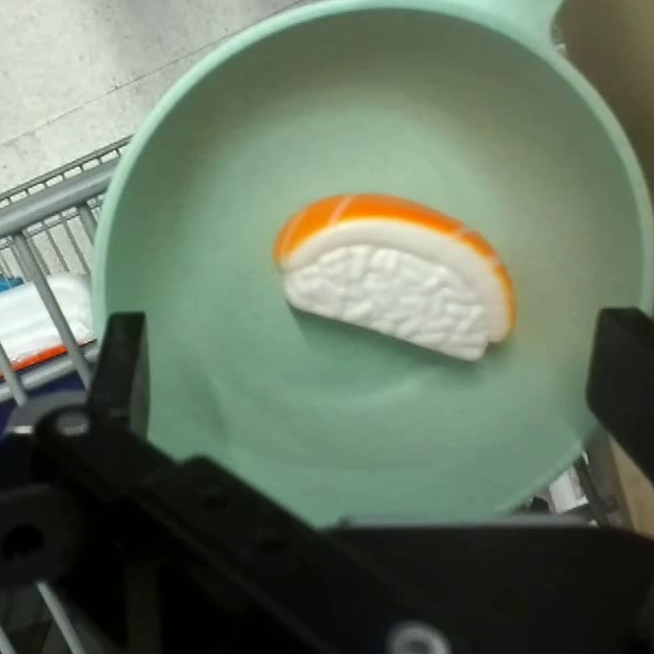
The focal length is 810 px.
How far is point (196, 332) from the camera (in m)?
0.20
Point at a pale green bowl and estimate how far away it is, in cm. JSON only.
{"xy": [401, 91], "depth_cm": 18.2}
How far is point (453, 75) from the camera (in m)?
0.17
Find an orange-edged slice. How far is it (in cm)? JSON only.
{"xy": [386, 265], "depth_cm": 19.2}
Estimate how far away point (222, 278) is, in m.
0.20
